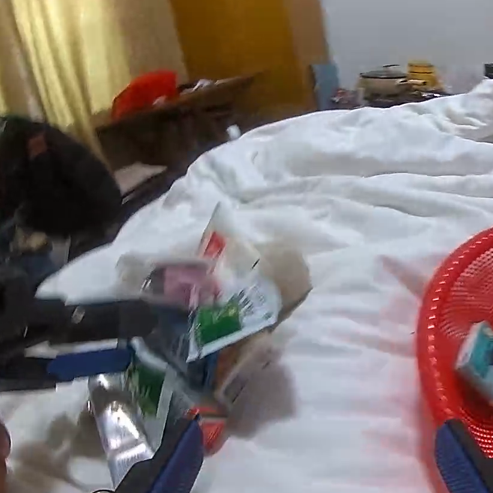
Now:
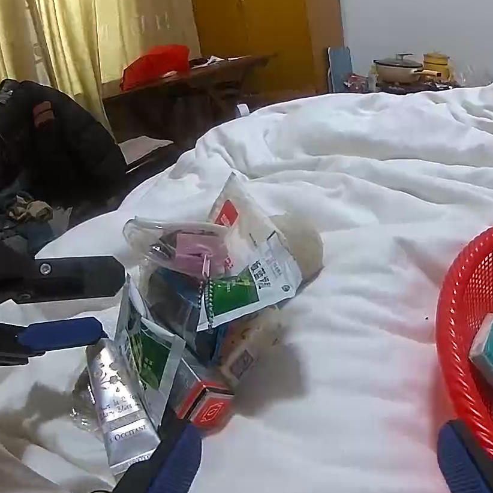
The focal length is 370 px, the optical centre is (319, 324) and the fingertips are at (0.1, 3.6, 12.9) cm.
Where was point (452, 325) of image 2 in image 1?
[432, 338]
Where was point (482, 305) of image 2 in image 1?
[467, 315]
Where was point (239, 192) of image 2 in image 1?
[224, 222]
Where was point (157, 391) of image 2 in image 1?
[155, 418]
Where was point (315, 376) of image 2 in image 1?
[304, 396]
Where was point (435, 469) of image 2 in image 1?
[422, 478]
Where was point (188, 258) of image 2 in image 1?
[175, 292]
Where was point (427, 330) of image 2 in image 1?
[411, 345]
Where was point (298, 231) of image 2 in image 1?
[284, 257]
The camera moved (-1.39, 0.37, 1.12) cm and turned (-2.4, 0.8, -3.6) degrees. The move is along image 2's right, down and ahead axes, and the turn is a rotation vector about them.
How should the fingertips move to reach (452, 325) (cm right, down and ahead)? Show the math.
Match in image 1: (432, 338)
Lens distortion: too large to triangulate
Depth by eye ≈ 21.4 cm
Right of the camera ≈ 8.0 cm
Down from the camera ≈ 0.1 cm
From the fingertips = (right, down, depth) - fingertips = (8.0, 0.1, 21.4) - (0.1, 3.6, 12.9) = (7.9, -3.5, 8.5) cm
Between the fingers? no
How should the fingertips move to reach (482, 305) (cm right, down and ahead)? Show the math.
Match in image 1: (467, 315)
Lens distortion: too large to triangulate
Depth by eye ≈ 28.8 cm
Right of the camera ≈ 13.6 cm
Down from the camera ≈ -1.6 cm
From the fingertips = (right, down, depth) - fingertips = (13.6, -1.6, 28.8) - (0.1, 3.6, 12.9) = (13.5, -5.2, 15.9) cm
Between the fingers? no
